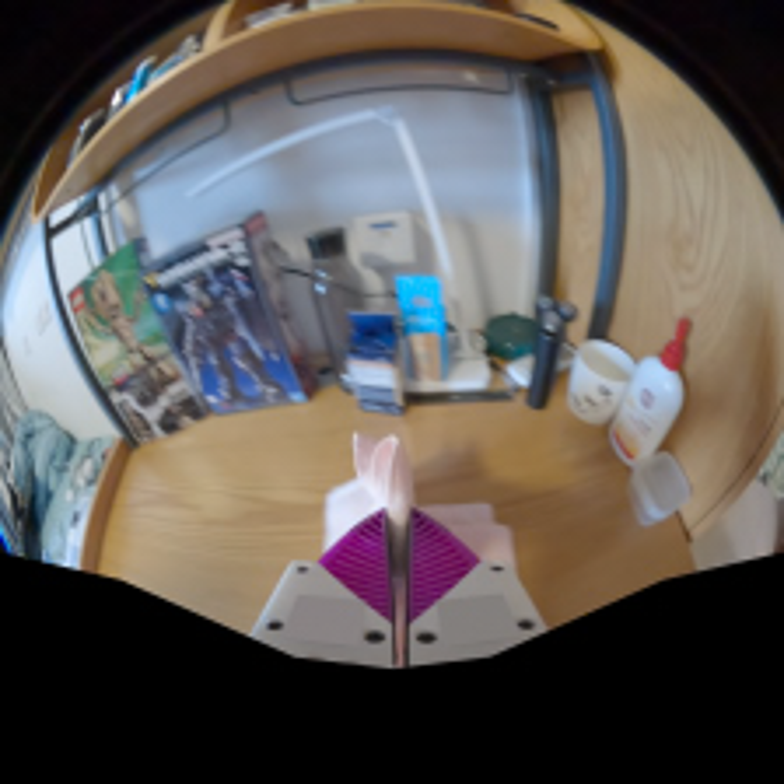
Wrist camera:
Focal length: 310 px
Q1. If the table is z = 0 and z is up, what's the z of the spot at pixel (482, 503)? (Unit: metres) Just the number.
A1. 0.000

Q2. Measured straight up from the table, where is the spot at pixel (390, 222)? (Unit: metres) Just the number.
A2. 0.239

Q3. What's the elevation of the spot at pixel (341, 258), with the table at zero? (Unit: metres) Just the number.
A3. 0.218

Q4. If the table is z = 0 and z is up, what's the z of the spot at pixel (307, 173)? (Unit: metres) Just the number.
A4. 0.351

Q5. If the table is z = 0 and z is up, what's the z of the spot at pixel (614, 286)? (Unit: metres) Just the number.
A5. 0.174

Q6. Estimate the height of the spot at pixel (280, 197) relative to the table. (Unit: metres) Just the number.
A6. 0.319

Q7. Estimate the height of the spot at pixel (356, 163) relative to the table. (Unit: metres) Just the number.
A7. 0.348

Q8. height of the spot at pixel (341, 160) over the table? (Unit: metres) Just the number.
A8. 0.359

